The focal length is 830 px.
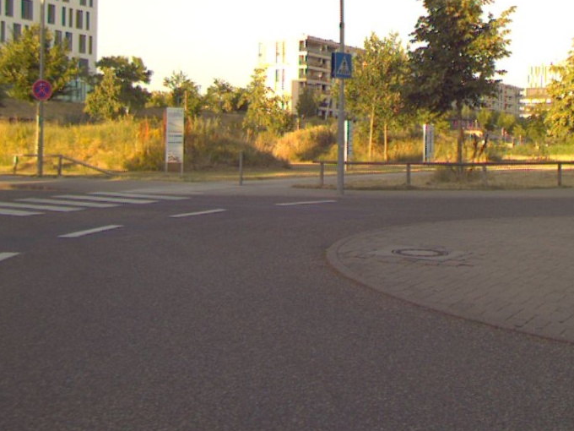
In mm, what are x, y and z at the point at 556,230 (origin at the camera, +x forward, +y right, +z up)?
(12965, 4244, -220)

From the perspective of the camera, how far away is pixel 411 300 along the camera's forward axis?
24.8 feet

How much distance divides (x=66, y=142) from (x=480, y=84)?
1817 centimetres

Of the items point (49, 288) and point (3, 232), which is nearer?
point (49, 288)

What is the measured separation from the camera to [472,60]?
24940 mm

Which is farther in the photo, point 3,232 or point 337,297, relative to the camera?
point 3,232

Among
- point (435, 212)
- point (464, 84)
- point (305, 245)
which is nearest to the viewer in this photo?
point (305, 245)

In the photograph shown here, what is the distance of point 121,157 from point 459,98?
1331 centimetres

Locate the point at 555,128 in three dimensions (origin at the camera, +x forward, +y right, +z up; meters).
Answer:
(41.49, 13.61, 4.26)

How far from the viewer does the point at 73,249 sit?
11.1 metres

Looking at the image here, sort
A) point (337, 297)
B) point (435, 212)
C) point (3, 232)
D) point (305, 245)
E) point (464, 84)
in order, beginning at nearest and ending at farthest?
point (337, 297) < point (305, 245) < point (3, 232) < point (435, 212) < point (464, 84)

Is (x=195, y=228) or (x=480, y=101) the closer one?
(x=195, y=228)

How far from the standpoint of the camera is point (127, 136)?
3397cm

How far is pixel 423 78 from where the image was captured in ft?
78.1

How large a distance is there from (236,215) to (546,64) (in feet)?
103

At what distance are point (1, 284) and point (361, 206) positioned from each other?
9357 mm

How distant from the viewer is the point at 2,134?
38148mm

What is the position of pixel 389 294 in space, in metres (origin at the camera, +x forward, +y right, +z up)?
(7.74, 0.96, -0.69)

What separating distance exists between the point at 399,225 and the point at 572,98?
31437 mm

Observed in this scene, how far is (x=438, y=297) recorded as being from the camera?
7.68 meters

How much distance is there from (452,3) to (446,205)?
30.7 ft

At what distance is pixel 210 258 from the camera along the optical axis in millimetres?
10198

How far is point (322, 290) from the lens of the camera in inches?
319
